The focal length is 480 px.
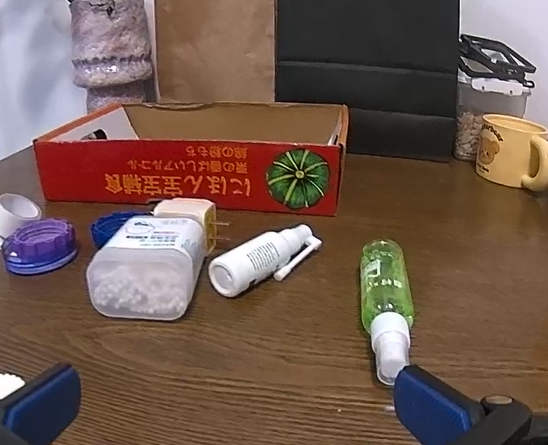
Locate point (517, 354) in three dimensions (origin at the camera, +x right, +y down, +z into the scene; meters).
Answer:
(0.155, 0.080, 0.269)

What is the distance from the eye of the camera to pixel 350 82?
640mm

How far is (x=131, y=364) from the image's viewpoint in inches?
10.20

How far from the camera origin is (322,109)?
24.92 inches

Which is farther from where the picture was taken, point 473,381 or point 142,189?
point 142,189

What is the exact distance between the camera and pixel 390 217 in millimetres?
462

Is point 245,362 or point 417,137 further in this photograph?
point 417,137

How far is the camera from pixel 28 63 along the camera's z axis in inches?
32.98

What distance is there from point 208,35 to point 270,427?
624 mm

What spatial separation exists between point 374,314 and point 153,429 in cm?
13.9

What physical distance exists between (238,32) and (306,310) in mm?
514

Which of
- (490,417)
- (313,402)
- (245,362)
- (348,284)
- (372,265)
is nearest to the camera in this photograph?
(490,417)

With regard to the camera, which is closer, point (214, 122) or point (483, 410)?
point (483, 410)

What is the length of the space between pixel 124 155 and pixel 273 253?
210 millimetres

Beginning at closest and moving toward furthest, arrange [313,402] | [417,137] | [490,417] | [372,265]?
[490,417], [313,402], [372,265], [417,137]

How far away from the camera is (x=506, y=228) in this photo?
444 millimetres

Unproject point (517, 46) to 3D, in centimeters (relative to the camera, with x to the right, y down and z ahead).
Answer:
(39.4, -28.7, 66.7)

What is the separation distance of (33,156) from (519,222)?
2.223 ft

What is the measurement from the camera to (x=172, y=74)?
2.441 feet

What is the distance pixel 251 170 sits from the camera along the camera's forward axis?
448 millimetres

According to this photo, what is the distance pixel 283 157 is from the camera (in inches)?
17.27

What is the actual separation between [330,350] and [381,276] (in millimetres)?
58

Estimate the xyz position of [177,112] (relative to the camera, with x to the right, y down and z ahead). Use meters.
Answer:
(-0.137, -0.159, 0.668)
